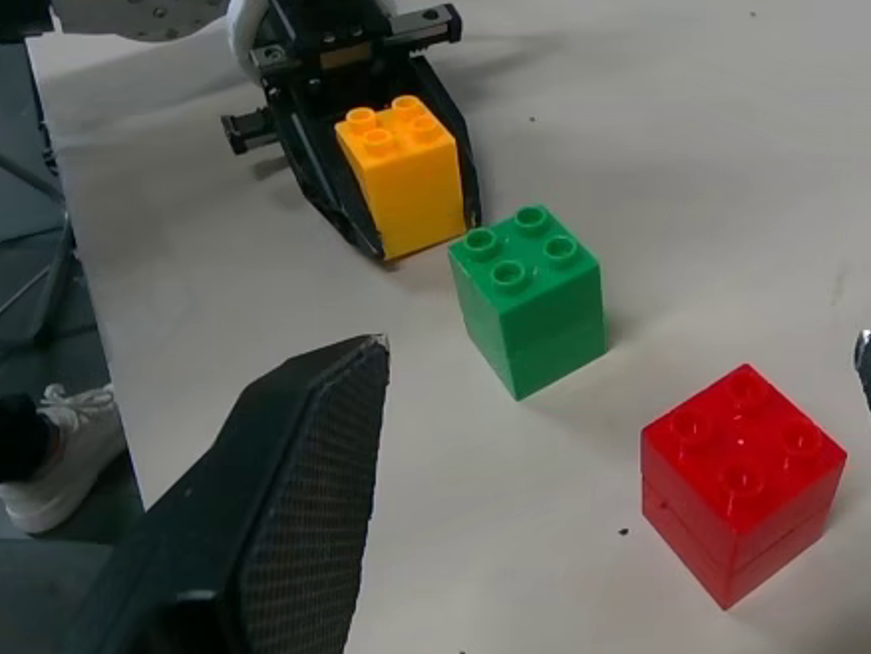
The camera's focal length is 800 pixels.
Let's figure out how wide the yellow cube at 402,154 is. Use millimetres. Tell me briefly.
Approximately 31 mm.
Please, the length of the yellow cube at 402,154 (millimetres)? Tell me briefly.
Somewhere around 46 mm.
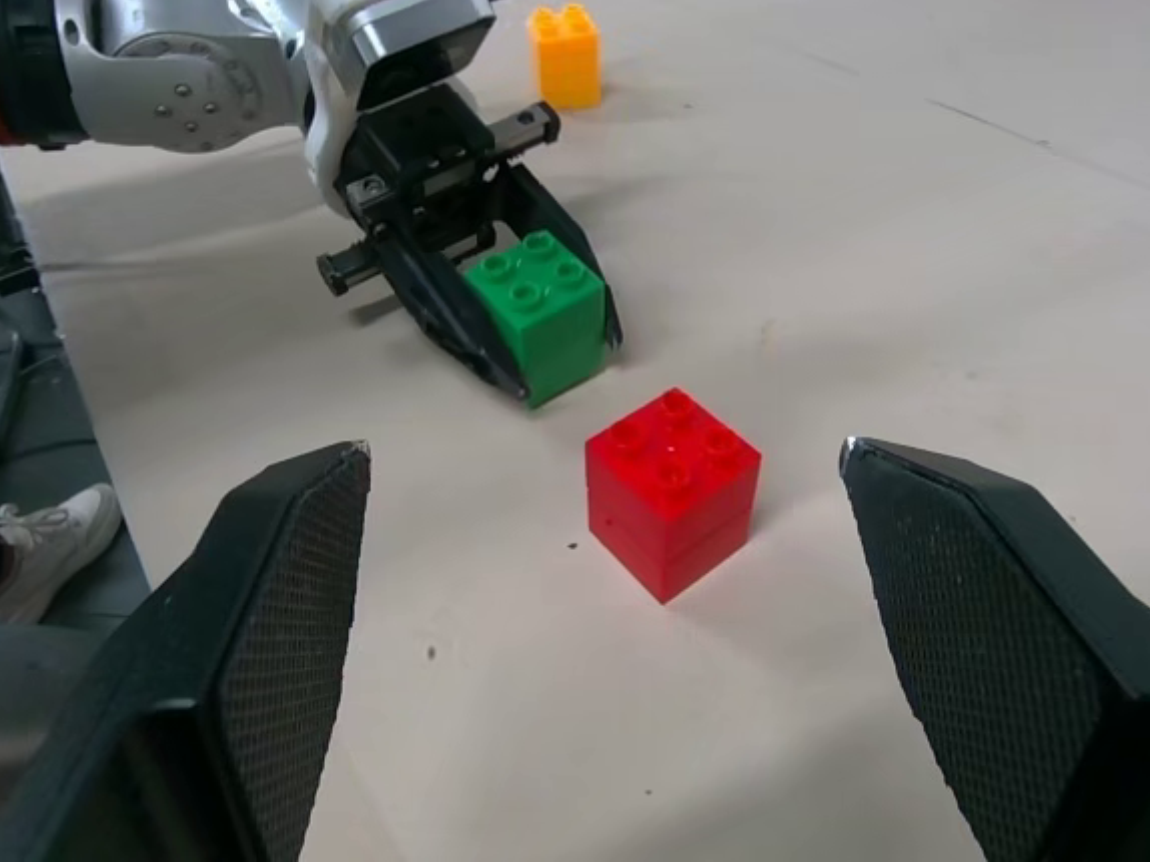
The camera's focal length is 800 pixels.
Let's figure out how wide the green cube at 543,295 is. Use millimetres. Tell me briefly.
Approximately 33 mm.
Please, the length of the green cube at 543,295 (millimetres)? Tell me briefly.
Somewhere around 47 mm.
